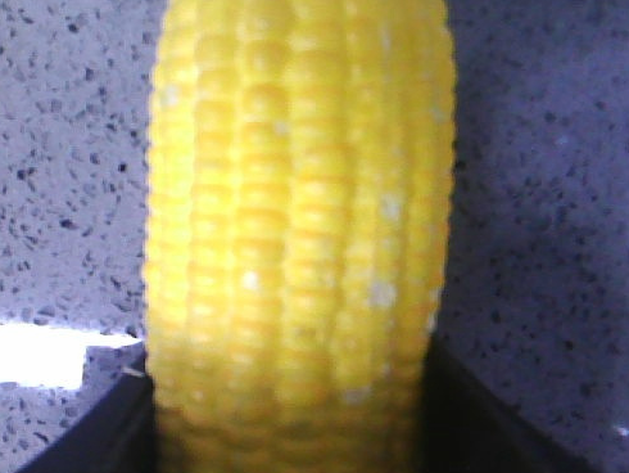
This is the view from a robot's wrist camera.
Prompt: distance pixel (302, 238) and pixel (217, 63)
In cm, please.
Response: Estimated: 2.7 cm.

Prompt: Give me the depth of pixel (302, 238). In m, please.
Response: 0.086 m from the camera.

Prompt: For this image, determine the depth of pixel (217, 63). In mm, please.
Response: I'd say 87 mm.

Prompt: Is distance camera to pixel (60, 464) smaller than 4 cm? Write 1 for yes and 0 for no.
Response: 0

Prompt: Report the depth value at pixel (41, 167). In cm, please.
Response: It's roughly 13.5 cm from the lens.

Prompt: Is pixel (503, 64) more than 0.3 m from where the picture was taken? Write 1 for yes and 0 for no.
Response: 0

